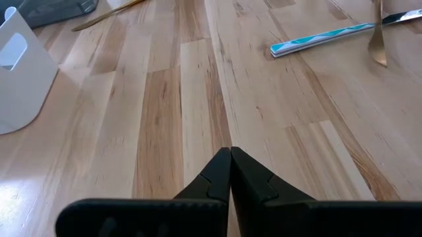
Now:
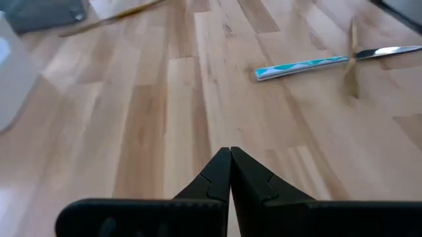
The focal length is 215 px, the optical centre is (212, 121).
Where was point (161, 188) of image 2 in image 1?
[181, 170]
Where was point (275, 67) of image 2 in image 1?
[292, 41]
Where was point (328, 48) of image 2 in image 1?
[349, 16]
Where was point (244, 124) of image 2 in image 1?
[261, 103]
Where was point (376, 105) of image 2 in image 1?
[408, 73]
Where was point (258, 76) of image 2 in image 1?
[273, 52]
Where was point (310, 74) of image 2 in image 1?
[331, 45]
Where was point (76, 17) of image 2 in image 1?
[86, 9]
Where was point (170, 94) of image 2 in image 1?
[184, 78]
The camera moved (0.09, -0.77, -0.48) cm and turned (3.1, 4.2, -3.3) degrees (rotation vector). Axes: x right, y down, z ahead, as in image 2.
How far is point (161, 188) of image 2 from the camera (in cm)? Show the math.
Match in image 1: (181, 170)
Lens distortion: small
Corrected for the turn = (181, 170) rotated by (-3.1, -4.2, 3.3) degrees = (161, 181)
Disparity in y = 181 − 188 = -7 px, too small to triangulate
Depth ≈ 17.8 cm
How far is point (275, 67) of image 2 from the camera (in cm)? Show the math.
Match in image 1: (292, 41)
Lens distortion: small
Corrected for the turn = (292, 41) rotated by (-3.1, -4.2, 3.3) degrees = (277, 60)
Disparity in y = 60 − 67 = -7 px, too small to triangulate
Depth ≈ 25.9 cm
